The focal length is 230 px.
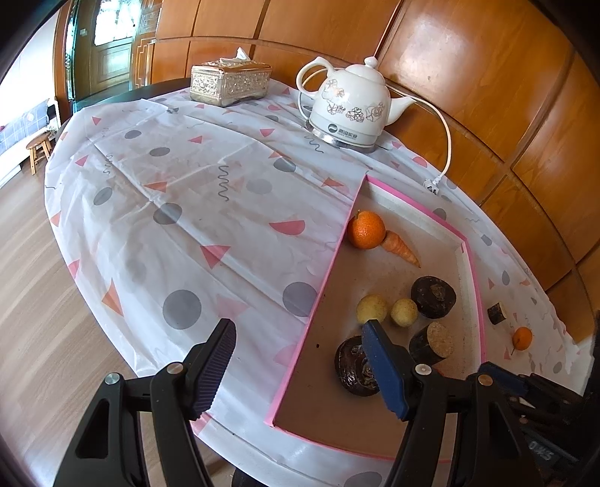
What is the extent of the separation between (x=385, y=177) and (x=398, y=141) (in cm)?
21.6

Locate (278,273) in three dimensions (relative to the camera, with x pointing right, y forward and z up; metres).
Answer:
(-0.017, 0.195, -0.011)

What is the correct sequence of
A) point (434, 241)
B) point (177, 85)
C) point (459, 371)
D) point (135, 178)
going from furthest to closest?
point (177, 85), point (434, 241), point (135, 178), point (459, 371)

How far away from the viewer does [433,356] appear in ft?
0.512

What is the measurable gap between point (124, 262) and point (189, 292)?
7.2 centimetres

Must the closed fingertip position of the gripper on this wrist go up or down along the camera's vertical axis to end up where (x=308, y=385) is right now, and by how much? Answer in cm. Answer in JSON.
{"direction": "down", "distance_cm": 5.2}

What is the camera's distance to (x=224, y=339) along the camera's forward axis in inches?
3.76

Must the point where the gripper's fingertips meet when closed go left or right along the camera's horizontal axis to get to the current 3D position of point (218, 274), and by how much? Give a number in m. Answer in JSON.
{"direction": "left", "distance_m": 0.063}

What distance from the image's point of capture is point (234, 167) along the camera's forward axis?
10.68 inches

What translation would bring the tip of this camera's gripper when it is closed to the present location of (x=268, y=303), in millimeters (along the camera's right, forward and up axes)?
(-22, 45, 2)

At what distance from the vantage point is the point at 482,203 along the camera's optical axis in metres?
0.417

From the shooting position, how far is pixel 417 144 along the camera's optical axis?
439 millimetres

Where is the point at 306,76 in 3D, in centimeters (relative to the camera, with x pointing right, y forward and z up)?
(2.1, 42.3, 44.2)

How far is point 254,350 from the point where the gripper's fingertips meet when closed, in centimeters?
4.7

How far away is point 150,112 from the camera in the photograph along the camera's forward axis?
1.091ft

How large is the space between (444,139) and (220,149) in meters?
0.470

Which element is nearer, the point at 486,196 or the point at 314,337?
the point at 314,337

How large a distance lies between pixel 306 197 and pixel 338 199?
0.147ft

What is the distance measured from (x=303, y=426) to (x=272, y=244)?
0.155 m

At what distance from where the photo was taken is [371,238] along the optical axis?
8.44 inches

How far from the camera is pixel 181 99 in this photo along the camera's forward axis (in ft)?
1.306

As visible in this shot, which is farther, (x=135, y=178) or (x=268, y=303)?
(x=135, y=178)

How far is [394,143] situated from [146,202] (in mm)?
499

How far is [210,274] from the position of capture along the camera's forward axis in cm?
17.5

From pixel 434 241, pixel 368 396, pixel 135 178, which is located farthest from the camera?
pixel 434 241

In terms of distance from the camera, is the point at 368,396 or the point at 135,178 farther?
the point at 135,178

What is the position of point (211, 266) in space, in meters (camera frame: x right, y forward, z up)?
(-0.071, 0.180, -0.004)
